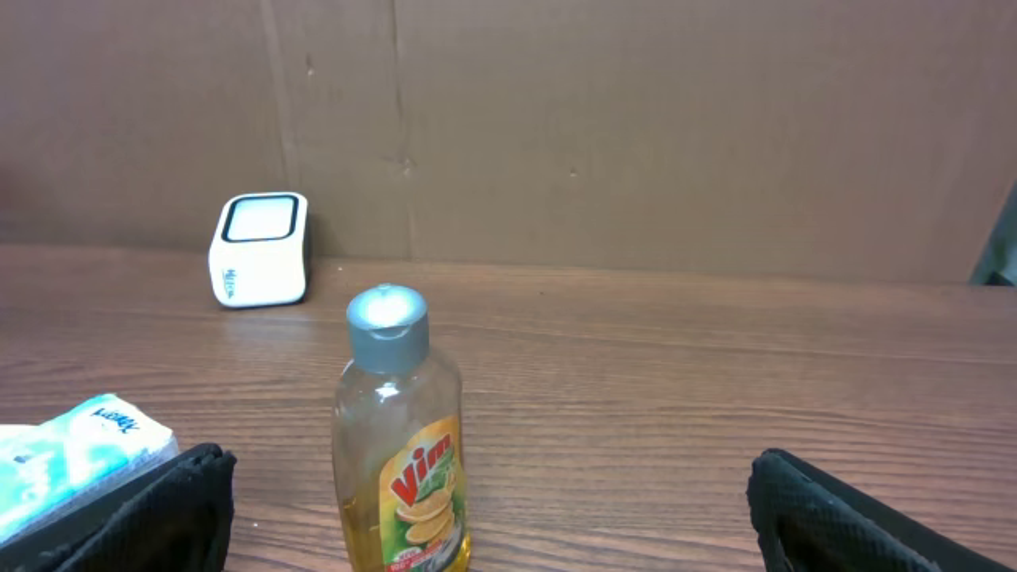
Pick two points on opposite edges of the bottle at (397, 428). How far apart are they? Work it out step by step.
Physical size ≈ 5.3 cm
Edges: (333, 433), (459, 425)
Apparent size = sqrt((459 - 333)^2 + (433 - 425)^2) = 126 px
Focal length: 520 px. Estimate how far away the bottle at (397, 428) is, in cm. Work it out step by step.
Depth = focal length * physical size / apparent size = 520 * 5.3 / 126 = 21.9 cm
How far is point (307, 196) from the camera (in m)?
0.63
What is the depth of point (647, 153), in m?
0.56
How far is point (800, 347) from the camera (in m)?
0.47
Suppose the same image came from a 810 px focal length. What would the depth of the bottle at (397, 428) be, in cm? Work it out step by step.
Depth = focal length * physical size / apparent size = 810 * 5.3 / 126 = 34.1 cm
